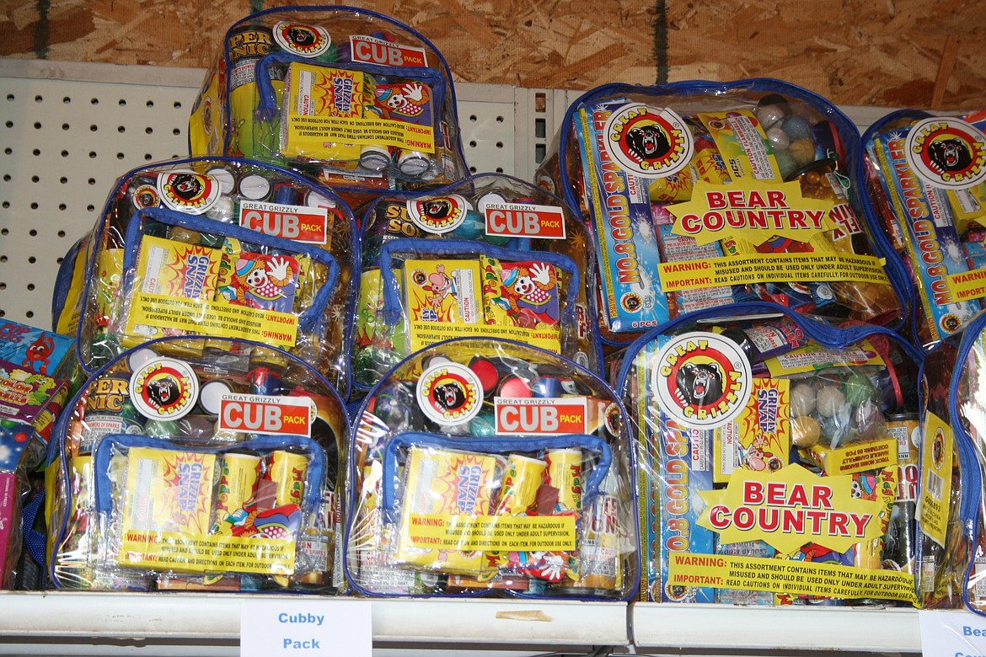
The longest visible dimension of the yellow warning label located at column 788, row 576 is 33 cm.
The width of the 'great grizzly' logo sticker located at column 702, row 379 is 13 cm.
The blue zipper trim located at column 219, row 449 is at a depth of 187 cm.
